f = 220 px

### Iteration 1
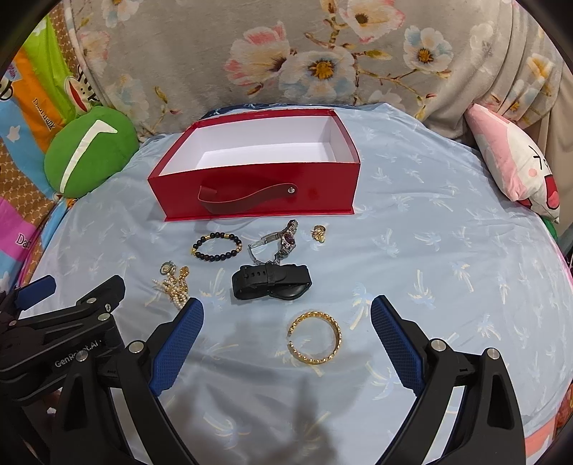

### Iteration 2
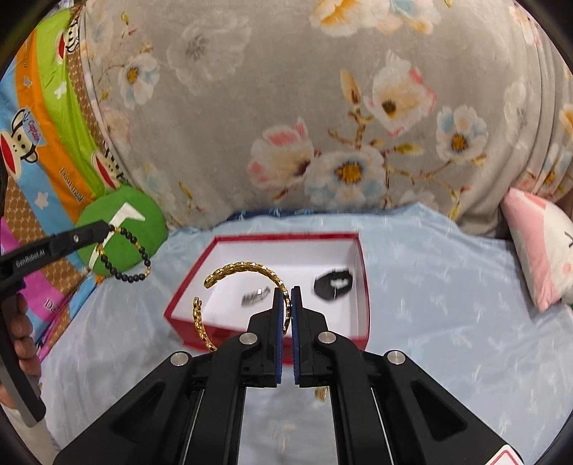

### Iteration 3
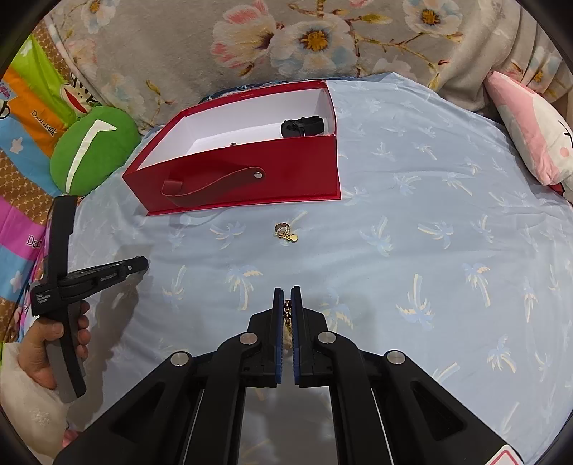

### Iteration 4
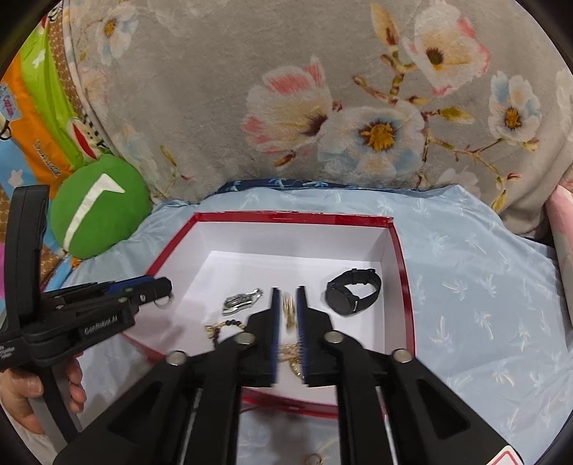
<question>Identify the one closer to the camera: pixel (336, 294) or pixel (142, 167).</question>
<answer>pixel (336, 294)</answer>
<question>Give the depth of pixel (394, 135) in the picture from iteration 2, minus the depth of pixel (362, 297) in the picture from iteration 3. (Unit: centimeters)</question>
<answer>23.0</answer>
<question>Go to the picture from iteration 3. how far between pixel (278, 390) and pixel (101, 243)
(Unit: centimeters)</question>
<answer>42.0</answer>
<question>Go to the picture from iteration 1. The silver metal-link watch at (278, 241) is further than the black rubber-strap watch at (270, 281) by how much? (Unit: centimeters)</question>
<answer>7.8</answer>
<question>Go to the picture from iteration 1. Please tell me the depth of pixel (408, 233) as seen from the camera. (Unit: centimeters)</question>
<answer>30.8</answer>
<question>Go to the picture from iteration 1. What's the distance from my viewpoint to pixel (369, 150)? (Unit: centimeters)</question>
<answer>47.2</answer>
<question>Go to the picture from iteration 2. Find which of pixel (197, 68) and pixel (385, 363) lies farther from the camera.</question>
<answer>pixel (197, 68)</answer>
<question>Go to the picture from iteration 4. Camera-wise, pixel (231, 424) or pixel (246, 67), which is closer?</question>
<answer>pixel (231, 424)</answer>
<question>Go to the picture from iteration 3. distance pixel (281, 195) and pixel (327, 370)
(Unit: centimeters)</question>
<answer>24.5</answer>
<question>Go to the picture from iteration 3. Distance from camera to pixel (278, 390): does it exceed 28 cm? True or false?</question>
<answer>false</answer>
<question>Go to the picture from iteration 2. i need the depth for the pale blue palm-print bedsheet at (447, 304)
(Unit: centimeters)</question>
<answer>34.6</answer>
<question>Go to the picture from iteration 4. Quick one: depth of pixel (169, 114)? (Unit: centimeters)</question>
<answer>37.2</answer>
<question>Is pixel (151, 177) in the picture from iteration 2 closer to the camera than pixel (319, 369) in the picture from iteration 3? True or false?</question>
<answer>false</answer>
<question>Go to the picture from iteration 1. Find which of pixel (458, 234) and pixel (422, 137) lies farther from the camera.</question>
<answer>pixel (422, 137)</answer>
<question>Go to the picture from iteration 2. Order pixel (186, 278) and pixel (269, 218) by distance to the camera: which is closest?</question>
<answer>pixel (186, 278)</answer>
